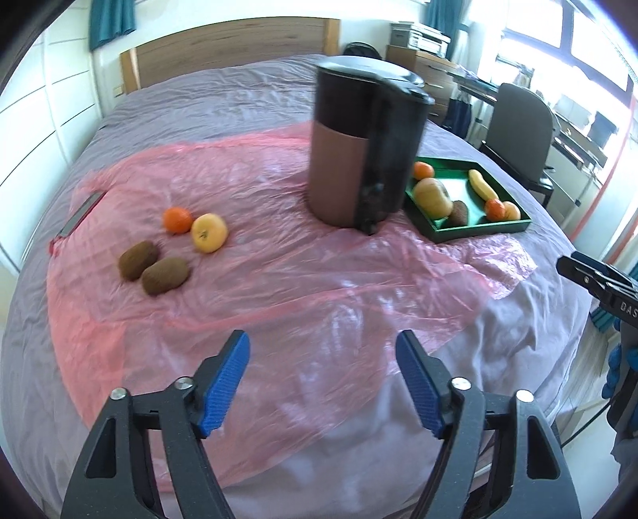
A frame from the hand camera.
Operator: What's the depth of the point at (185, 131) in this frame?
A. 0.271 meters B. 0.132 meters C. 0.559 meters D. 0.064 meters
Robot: C
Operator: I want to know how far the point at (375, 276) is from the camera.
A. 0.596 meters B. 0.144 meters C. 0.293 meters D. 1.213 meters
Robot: C
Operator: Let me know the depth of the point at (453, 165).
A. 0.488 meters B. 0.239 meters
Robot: A
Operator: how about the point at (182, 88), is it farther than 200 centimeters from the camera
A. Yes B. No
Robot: B
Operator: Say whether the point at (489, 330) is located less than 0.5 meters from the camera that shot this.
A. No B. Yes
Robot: B
